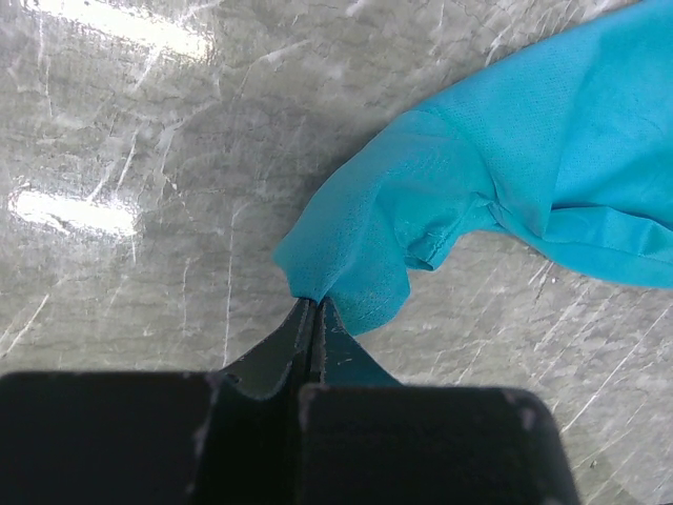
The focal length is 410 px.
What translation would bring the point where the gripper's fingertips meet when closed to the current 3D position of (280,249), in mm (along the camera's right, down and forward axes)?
(-17, -20, 20)

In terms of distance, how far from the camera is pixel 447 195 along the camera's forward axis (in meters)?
0.210

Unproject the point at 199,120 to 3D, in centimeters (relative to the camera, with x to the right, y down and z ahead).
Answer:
(-6.2, -6.2, 18.9)

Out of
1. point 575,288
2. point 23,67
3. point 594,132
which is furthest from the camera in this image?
point 575,288

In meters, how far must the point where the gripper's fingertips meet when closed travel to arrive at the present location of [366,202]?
0.046

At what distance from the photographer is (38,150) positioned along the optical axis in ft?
0.567

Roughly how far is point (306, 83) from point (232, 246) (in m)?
0.089

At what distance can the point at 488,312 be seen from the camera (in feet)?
0.953

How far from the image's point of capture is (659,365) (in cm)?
38.6

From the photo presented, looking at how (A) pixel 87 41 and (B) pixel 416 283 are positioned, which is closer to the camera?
(A) pixel 87 41

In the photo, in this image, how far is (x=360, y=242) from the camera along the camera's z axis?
0.163m

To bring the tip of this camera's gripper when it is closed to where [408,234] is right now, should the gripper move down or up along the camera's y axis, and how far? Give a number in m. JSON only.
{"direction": "up", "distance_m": 0.029}

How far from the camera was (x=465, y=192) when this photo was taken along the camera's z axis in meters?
0.216

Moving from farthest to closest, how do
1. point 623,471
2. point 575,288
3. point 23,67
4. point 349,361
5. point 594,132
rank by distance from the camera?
point 623,471 > point 575,288 > point 594,132 > point 23,67 > point 349,361

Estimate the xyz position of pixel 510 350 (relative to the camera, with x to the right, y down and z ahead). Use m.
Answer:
(0.134, 0.073, 0.312)

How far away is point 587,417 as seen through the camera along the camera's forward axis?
37.9 cm

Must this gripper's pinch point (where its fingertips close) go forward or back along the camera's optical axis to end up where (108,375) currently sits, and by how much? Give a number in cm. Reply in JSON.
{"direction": "back", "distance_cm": 11.5}

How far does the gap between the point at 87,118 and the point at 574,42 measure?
0.240m

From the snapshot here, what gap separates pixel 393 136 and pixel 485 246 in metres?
0.111

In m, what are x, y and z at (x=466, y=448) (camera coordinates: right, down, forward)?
(0.010, 0.014, 0.030)

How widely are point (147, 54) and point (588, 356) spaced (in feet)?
1.251

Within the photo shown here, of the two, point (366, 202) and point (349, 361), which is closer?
point (349, 361)

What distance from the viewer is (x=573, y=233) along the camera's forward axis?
26.2 centimetres

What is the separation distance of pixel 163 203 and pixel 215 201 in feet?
0.079

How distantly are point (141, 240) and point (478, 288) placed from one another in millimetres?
210

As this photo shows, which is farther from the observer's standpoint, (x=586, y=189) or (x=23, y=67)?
(x=586, y=189)

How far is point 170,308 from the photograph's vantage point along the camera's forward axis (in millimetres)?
216
